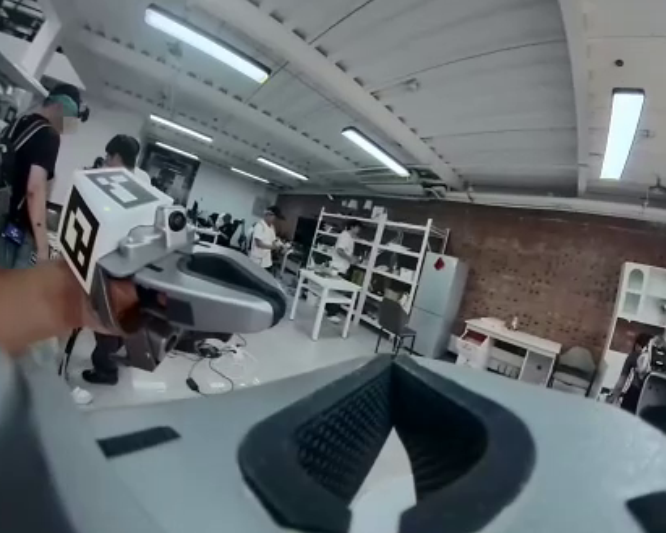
Which one is closer up, the spot at pixel (243, 349) or the spot at pixel (610, 149)? the spot at pixel (610, 149)
At what distance from the camera does the spot at pixel (198, 394) appear (m)? A rough figure will do. 1.7 m
The spot at pixel (172, 188) or the spot at pixel (423, 185): which one is farther away from the camera? the spot at pixel (172, 188)
At what distance from the camera does the spot at pixel (525, 366) appear (m)? A rough figure will do. 2.3 m
